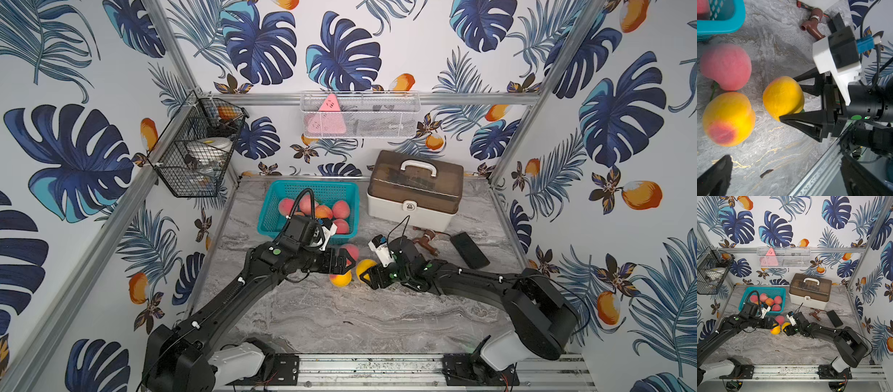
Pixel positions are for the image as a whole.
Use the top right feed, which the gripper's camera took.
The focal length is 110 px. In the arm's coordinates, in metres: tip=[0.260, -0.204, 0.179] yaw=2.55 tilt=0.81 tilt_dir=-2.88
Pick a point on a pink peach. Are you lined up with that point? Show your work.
Pink peach: pixel (725, 66)
Going straight down, the gripper lands at: (748, 136)
Gap right in the picture ≈ -0.040 m
Gap up in the picture ≈ 0.099 m
Picture right, in the arm's axes = (cos(yaw), sin(yaw)) = (cos(2.55), sin(2.55)) = (-0.830, 0.558)
Picture up, in the arm's axes = (-sin(yaw), cos(yaw)) = (-0.558, -0.830)
Move = gap right * picture right + gap up * picture up = -0.040 * (-0.830, 0.558) + 0.099 * (-0.558, -0.830) = (-0.022, -0.104) m
Target = tip + move = (0.260, -0.204) + (-0.022, -0.104) = (0.238, -0.308) m
Length of the move = sqrt((-0.022)^2 + (-0.104)^2) = 0.106 m
Lined up (within 0.02 m)? 0.106 >= 0.02, so no
